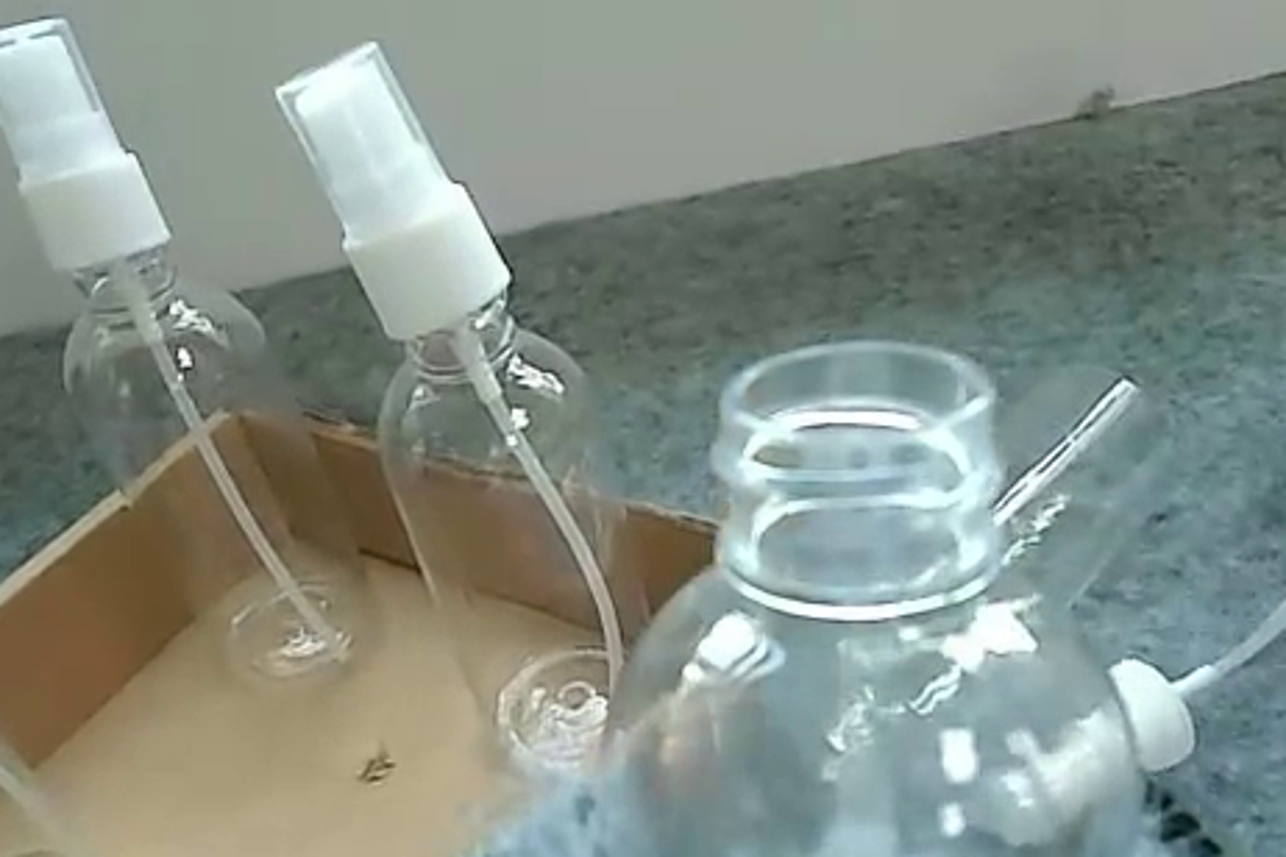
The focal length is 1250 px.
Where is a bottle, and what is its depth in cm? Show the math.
Pixel: (171, 377)
Opposite edges: (1, 32), (322, 674)
Apparent span = √((322 - 1)² + (674 - 32)²) = 718 px
True span ≈ 14.7 cm
Distance from the camera = focal length × true span / apparent span = 1250 × 14.7 / 718 = 25.6 cm
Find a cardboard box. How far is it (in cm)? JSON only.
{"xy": [240, 822], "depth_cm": 27.6}
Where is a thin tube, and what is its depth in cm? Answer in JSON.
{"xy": [123, 274], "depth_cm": 23.6}
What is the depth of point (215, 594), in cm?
28.4
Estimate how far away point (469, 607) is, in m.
0.251
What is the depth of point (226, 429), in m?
0.260
